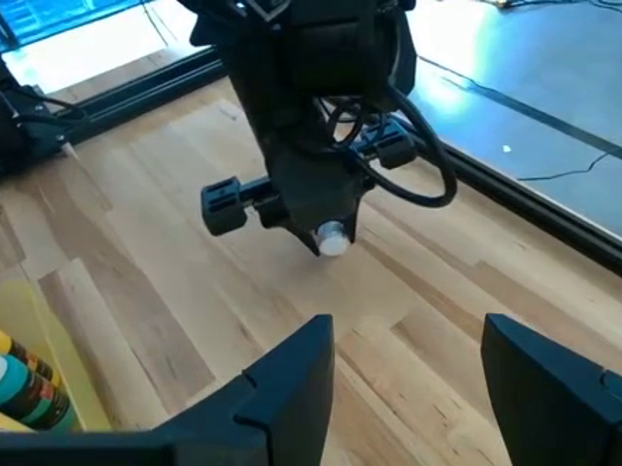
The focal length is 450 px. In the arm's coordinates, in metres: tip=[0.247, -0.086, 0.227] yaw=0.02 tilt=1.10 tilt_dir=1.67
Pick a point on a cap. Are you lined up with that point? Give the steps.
Cap: at (332, 241)
Going straight down, the gripper lands: below the picture
Error right in the picture ≈ -0.072 m
Error up in the picture ≈ 0.208 m
Picture right, in the arm's axes = (cos(yaw), sin(yaw)) = (cos(0.02), sin(0.02)) = (1.000, 0.020)
Picture up, in the arm's axes = (-sin(yaw), cos(yaw)) = (-0.020, 1.000)
Move = error right × picture right + error up × picture up = -0.072 × (1.000, 0.020) + 0.208 × (-0.020, 1.000) = (-0.076, 0.207) m
Goal = tip + move = (0.247, -0.086) + (-0.076, 0.207) = (0.171, 0.121) m
Distance to move = √((-0.076)² + 0.207²) = 0.221 m
Lined up (within 0.02 m)? 0.221 ≥ 0.02, so no
